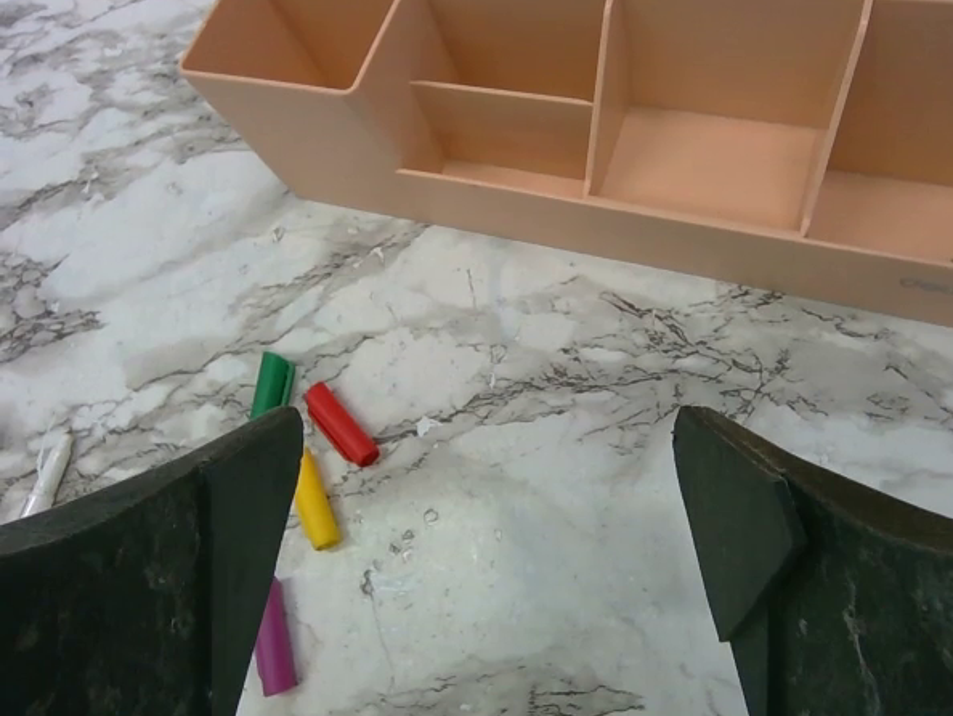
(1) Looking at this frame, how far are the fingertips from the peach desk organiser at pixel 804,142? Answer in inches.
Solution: I'd put it at 7.2 inches.
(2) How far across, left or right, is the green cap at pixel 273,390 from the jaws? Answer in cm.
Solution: Should be 9.9 centimeters left.
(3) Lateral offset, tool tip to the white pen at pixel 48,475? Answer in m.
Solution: Best guess: 0.211 meters left.
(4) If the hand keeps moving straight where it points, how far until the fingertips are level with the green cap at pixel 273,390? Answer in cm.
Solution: Around 8.0 centimeters to go.
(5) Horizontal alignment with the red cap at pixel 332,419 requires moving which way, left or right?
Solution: Pretty sure it's left.
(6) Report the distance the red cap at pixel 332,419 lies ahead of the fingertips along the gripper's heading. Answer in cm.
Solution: Close to 6.3 centimeters.
